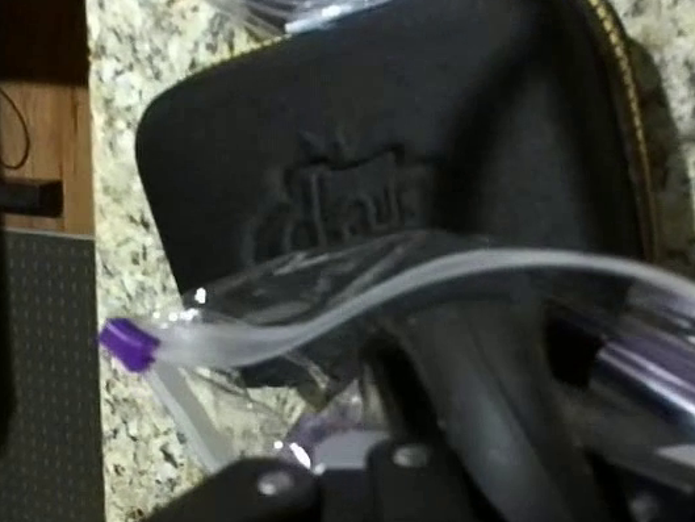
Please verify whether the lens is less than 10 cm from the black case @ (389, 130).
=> no
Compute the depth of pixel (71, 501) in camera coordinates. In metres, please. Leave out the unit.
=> 1.598
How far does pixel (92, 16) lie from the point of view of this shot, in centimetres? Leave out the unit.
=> 35.4
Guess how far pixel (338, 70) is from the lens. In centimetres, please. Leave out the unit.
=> 25.6
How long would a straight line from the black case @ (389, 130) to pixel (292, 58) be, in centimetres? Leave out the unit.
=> 3.4
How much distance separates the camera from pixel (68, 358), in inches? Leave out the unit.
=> 61.1
